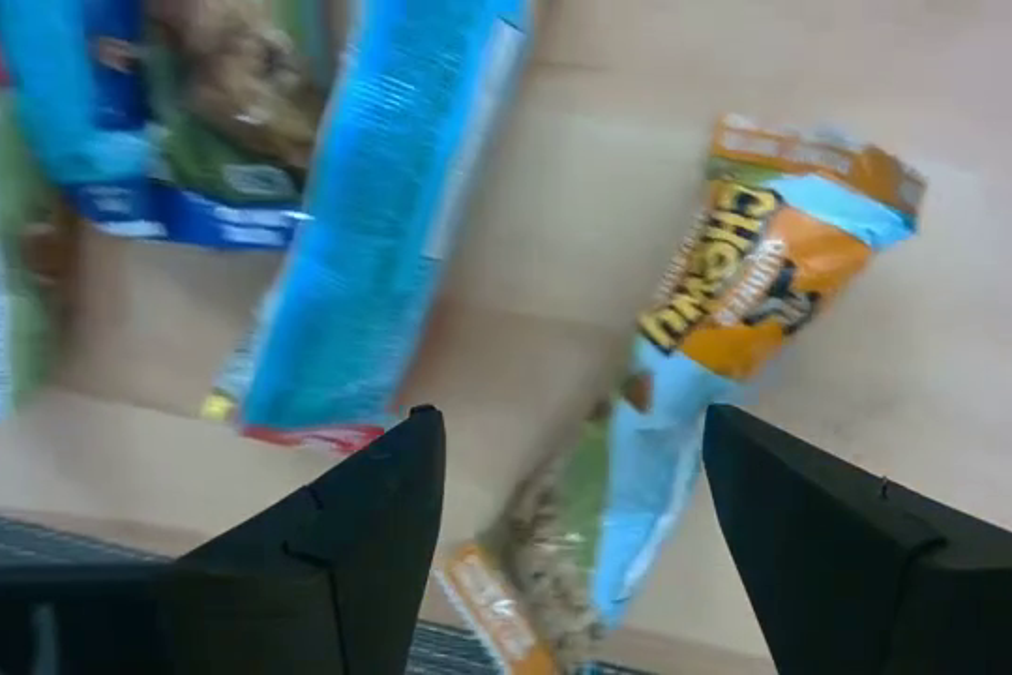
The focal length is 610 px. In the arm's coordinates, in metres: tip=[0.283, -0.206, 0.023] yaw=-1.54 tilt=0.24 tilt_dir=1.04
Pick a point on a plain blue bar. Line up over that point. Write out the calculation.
Plain blue bar: pixel (385, 224)
Going straight down, the gripper lands at: (593, 424)
Offset right in the image ≈ -0.042 m
Offset up in the image ≈ 0.036 m
Image right, in the arm's axes = (cos(yaw), sin(yaw)) = (cos(-1.54), sin(-1.54)) = (0.031, -1.000)
Image up, in the arm's axes = (-sin(yaw), cos(yaw)) = (1.000, 0.031)
Move = offset right * image right + offset up * image up = -0.042 * (0.031, -1.000) + 0.036 * (1.000, 0.031) = (0.035, 0.043) m
Goal = tip + move = (0.283, -0.206) + (0.035, 0.043) = (0.318, -0.163) m
Distance to move = sqrt(0.035^2 + 0.043^2) = 0.055 m
Already lined up (within 0.02 m)? 0.055 >= 0.02, so no
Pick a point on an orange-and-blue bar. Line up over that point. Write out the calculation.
Orange-and-blue bar: pixel (722, 357)
Going straight down, the gripper lands at: (593, 424)
Offset right in the image ≈ 0.021 m
Offset up in the image ≈ 0.015 m
Image right, in the arm's axes = (cos(yaw), sin(yaw)) = (cos(-1.54), sin(-1.54)) = (0.031, -1.000)
Image up, in the arm's axes = (-sin(yaw), cos(yaw)) = (1.000, 0.031)
Move = offset right * image right + offset up * image up = 0.021 * (0.031, -1.000) + 0.015 * (1.000, 0.031) = (0.016, -0.021) m
Goal = tip + move = (0.283, -0.206) + (0.016, -0.021) = (0.299, -0.227) m
Distance to move = sqrt(0.016^2 + (-0.021)^2) = 0.026 m
Already lined up (within 0.02 m)? 0.026 >= 0.02, so no
